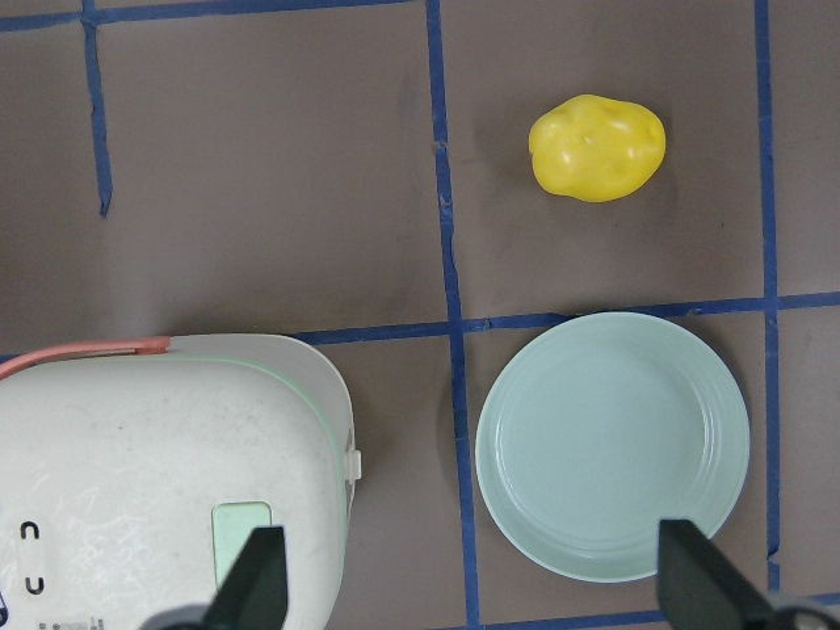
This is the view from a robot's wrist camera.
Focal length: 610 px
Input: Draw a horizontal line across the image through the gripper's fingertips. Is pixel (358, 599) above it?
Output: no
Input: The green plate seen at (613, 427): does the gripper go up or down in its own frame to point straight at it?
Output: down
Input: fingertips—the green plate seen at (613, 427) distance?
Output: 32.5 centimetres
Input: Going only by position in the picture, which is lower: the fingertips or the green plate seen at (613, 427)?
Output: the fingertips
